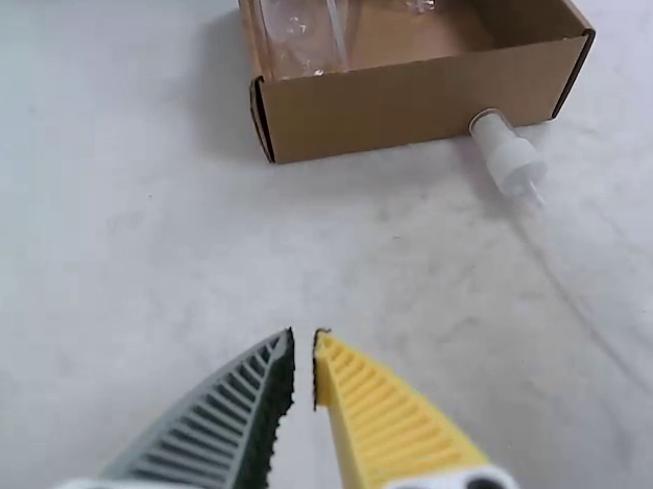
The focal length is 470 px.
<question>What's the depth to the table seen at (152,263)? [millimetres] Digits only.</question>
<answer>220</answer>
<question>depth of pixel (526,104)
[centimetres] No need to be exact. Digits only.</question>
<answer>24</answer>
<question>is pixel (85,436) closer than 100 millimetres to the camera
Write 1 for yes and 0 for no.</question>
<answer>0</answer>
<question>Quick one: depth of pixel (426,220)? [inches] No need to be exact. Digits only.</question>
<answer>9</answer>
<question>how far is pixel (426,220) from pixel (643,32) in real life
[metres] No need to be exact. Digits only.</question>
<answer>0.19</answer>
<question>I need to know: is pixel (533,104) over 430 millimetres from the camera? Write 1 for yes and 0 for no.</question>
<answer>0</answer>
